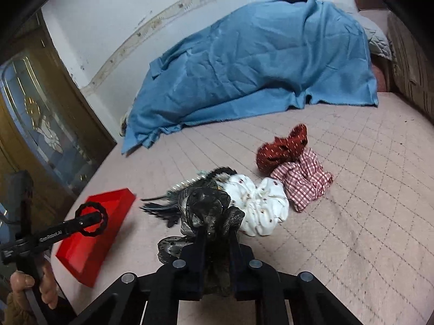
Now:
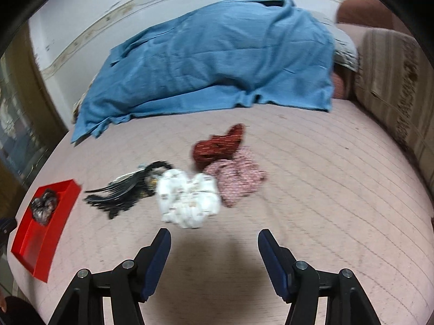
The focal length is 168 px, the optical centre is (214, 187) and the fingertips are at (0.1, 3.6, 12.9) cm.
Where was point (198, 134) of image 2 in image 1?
[256, 139]
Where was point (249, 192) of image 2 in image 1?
[318, 195]
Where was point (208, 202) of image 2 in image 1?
[278, 208]
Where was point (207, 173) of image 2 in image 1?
[274, 177]
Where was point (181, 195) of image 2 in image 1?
[249, 201]
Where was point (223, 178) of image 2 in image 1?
[291, 182]
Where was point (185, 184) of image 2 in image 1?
[253, 190]
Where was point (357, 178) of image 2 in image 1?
[414, 174]
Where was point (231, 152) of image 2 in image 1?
[296, 154]
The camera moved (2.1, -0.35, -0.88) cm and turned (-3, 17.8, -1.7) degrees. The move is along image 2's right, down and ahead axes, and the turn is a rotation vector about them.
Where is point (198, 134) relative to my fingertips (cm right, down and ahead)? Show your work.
Match in image 1: (256, 139)
Lens distortion: small
Corrected for the turn = (256, 139) rotated by (3, -17.8, 1.7) degrees = (205, 131)
Shift in x = 205 - 198 = 7 px, too small to triangulate
Depth by eye: about 34.4 cm
Right of the camera: about -3.3 cm
Down from the camera: about -11.3 cm
Offset = (right, down, depth) - fingertips = (-3.3, -11.3, 34.4) - (0.1, 3.6, 12.9) = (-3.4, -14.9, 21.5) cm
Between the fingers? no
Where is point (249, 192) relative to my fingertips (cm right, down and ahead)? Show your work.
Match in image 1: (318, 195)
Lens distortion: too large to triangulate
Depth by eye: about 21.7 cm
Right of the camera: about 4.7 cm
Down from the camera: about 0.7 cm
Offset = (right, down, depth) - fingertips = (4.7, 0.7, 21.7) - (0.1, 3.6, 12.9) = (4.6, -2.9, 8.8) cm
Between the fingers? no
